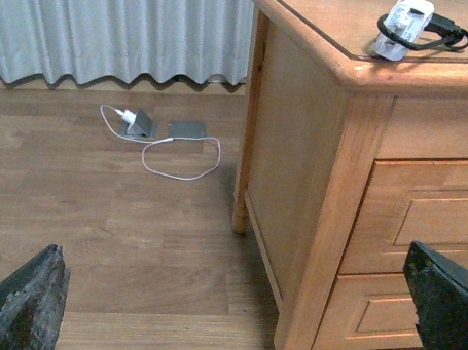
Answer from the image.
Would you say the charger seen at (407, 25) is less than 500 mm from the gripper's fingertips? yes
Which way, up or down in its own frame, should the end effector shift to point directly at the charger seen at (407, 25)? up
